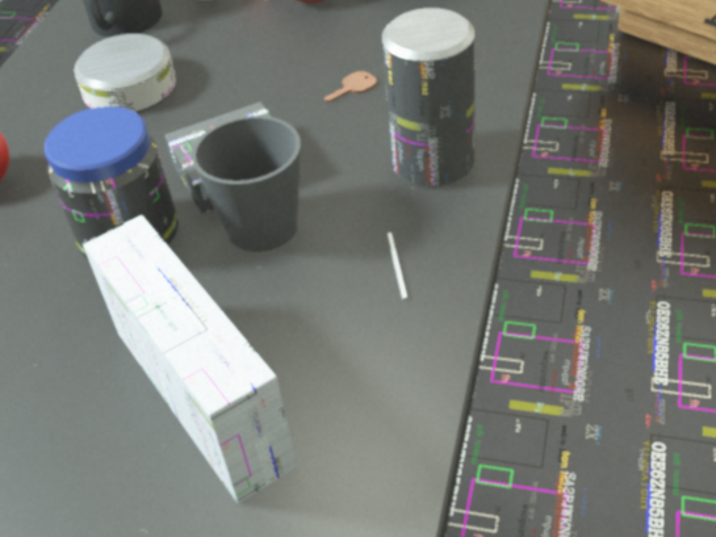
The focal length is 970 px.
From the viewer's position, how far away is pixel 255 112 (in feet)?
2.595

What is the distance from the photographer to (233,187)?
2.162 feet

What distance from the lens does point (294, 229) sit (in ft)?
2.373

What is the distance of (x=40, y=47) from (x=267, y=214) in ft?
1.331

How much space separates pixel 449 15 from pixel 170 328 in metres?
0.315

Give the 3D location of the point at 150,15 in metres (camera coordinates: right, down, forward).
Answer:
(-0.205, -0.250, 0.954)

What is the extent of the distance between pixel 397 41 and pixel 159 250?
226mm

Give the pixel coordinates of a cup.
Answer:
[256,201]

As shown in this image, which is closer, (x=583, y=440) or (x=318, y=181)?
(x=318, y=181)

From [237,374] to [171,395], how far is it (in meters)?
0.087

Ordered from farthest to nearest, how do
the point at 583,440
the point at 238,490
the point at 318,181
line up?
the point at 583,440
the point at 318,181
the point at 238,490

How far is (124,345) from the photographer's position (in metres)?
0.663

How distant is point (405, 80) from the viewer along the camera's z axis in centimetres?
68.5

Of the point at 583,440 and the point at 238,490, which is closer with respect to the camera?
the point at 238,490

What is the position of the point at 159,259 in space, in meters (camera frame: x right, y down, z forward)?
(-0.122, -0.006, 0.592)

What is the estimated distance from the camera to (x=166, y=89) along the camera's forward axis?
0.862m

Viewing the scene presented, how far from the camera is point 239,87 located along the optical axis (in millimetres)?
873

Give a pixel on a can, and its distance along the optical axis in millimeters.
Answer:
(125, 72), 842 millimeters

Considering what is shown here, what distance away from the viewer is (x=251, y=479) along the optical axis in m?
0.560
